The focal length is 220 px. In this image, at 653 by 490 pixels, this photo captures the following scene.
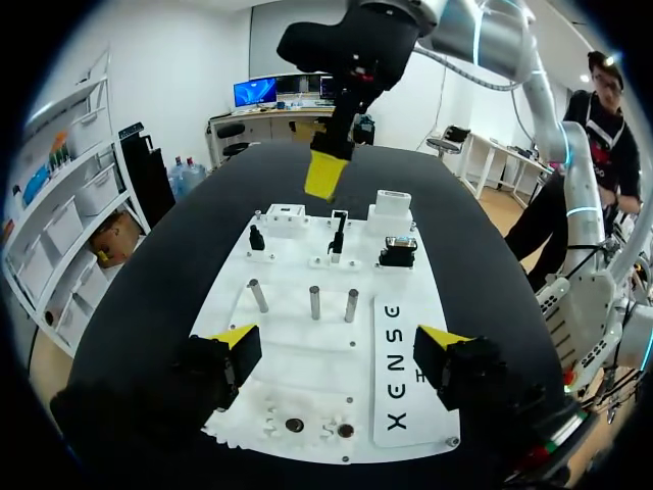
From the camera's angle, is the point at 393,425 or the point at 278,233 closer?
the point at 393,425

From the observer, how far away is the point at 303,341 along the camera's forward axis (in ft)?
0.558

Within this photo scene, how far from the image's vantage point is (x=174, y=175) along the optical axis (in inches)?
56.46

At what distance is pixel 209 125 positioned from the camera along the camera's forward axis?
2027mm

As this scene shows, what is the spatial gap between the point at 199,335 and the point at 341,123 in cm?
21.8

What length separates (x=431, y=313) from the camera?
7.80 inches

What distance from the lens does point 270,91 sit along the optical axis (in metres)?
2.216

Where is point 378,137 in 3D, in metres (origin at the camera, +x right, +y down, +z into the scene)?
(0.566, -1.528, 2.609)

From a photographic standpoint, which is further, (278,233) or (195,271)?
(278,233)

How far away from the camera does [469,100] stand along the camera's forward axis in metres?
1.701

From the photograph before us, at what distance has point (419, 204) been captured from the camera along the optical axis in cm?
38.2

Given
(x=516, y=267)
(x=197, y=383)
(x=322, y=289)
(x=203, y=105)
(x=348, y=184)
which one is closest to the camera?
(x=197, y=383)

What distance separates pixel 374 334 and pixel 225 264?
188 millimetres

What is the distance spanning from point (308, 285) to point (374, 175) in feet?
1.164

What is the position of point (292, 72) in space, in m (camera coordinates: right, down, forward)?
(-0.629, -2.519, 2.254)

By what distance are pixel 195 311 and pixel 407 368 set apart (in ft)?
0.710

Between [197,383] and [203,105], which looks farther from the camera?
[203,105]

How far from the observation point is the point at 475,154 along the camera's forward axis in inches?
86.24

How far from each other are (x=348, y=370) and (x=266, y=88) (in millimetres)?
3179

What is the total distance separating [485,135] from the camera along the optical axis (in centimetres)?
183.8

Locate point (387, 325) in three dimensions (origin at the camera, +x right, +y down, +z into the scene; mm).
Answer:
(47, 70, 188)

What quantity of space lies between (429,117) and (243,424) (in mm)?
3180

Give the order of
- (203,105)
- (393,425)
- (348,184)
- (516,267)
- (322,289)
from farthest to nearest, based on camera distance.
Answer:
1. (203,105)
2. (348,184)
3. (516,267)
4. (322,289)
5. (393,425)
